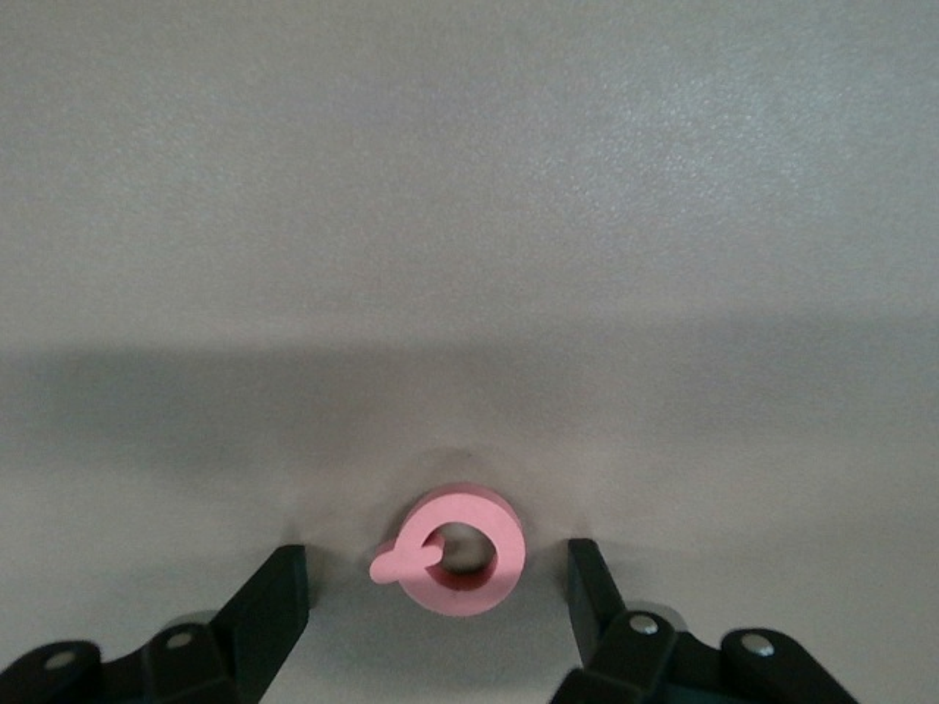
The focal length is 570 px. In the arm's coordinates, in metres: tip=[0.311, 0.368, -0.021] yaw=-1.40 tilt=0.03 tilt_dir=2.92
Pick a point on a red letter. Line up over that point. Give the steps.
Red letter: at (458, 555)
Going straight down, the gripper lands at: (435, 560)
Error right in the picture ~ 0.007 m
Error up in the picture ~ 0.009 m
Picture right, in the arm's axes = (cos(yaw), sin(yaw)) = (cos(-1.40), sin(-1.40)) = (0.170, -0.985)
Picture up, in the arm's axes = (-sin(yaw), cos(yaw)) = (0.985, 0.170)
Move = error right * picture right + error up * picture up = 0.007 * (0.170, -0.985) + 0.009 * (0.985, 0.170) = (0.010, -0.005) m
New position = tip + move = (0.311, 0.368) + (0.010, -0.005) = (0.321, 0.363) m
Length of the move = sqrt(0.010**2 + (-0.005)**2) = 0.011 m
Already lined up (within 0.02 m)? 0.011 < 0.02, so yes
